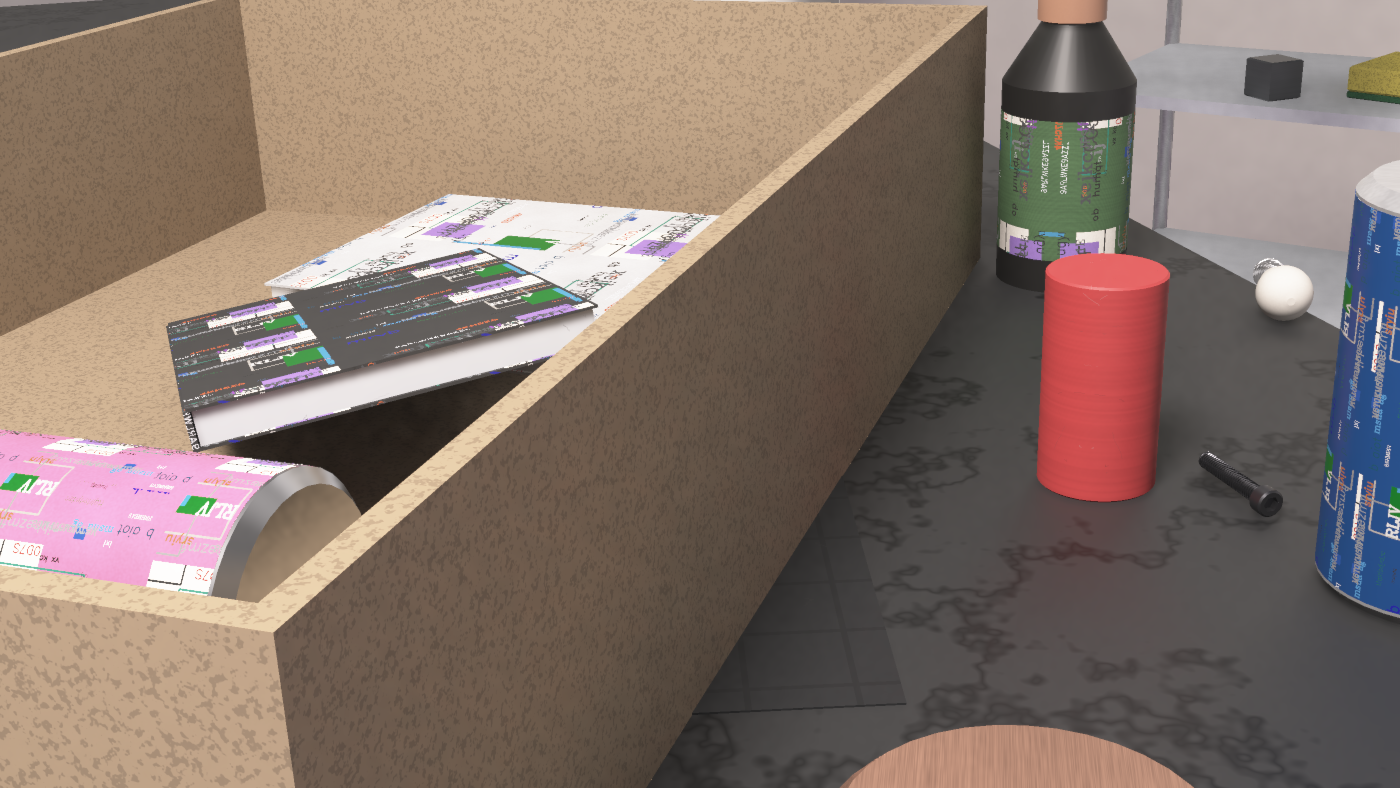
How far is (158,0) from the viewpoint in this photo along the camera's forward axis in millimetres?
1748

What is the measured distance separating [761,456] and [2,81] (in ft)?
1.42

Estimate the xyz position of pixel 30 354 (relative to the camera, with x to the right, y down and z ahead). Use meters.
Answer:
(-0.285, -0.017, 0.724)

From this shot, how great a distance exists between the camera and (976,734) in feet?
1.22

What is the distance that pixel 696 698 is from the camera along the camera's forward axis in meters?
0.45

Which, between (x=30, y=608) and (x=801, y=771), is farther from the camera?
(x=801, y=771)

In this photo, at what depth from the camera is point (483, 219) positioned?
800 mm

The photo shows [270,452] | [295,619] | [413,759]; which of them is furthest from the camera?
[270,452]

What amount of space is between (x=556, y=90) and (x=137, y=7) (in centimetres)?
101.2

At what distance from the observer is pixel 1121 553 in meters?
0.53

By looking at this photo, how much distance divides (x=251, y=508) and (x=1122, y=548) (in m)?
0.27

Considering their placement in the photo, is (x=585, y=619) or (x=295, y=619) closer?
(x=295, y=619)

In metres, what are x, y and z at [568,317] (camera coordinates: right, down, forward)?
(-0.041, -0.024, 0.534)

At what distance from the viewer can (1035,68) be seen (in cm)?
74.1

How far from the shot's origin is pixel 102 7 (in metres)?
1.71

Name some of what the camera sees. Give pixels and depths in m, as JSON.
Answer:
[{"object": "cylinder", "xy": [1101, 376], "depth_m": 0.544}, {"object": "bulb", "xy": [1282, 290], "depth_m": 0.708}]

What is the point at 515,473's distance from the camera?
327 mm

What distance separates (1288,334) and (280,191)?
530 millimetres
